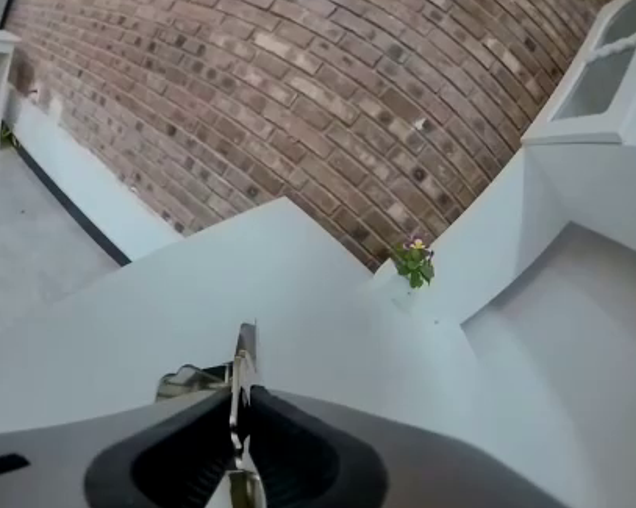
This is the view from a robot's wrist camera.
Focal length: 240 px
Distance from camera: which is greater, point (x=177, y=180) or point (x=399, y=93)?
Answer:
point (x=177, y=180)
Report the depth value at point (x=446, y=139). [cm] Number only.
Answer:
62.9
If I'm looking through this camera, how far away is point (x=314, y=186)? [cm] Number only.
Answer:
71.2
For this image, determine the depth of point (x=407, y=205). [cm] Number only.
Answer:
70.1
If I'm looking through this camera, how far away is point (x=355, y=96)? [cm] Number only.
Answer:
61.5
